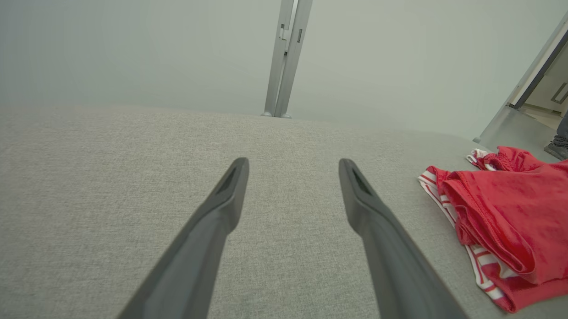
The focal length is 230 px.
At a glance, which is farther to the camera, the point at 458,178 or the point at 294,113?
the point at 294,113

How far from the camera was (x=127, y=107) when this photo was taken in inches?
14.10

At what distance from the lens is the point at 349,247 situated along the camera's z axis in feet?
0.704

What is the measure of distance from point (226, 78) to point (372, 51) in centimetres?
45.7

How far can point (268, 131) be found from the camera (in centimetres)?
36.9

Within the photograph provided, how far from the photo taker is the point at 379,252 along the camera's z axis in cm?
6.6

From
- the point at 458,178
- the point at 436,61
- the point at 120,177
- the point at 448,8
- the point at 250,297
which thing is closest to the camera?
the point at 250,297

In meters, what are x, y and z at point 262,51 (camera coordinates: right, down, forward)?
(-0.061, -0.307, 0.623)

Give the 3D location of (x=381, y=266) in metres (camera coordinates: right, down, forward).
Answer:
(0.028, 0.031, 0.064)

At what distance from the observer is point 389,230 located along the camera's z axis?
2.68 inches

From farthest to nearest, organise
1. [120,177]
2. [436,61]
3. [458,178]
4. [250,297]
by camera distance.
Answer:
[436,61] → [458,178] → [120,177] → [250,297]

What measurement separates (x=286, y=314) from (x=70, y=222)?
0.189 metres

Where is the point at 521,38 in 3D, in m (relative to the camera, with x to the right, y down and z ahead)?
(0.868, -0.443, 0.745)

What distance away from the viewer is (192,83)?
25.10 inches

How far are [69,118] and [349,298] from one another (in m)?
0.405

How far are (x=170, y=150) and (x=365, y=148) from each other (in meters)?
0.300

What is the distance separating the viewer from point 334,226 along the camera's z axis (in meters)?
0.230

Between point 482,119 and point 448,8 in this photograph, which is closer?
point 448,8

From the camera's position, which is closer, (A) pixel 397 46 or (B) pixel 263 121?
(B) pixel 263 121

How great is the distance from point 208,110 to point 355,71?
0.482 metres

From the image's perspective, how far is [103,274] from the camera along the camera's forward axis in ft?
0.513

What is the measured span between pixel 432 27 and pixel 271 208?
79.9 centimetres

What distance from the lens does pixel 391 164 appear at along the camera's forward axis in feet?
1.160
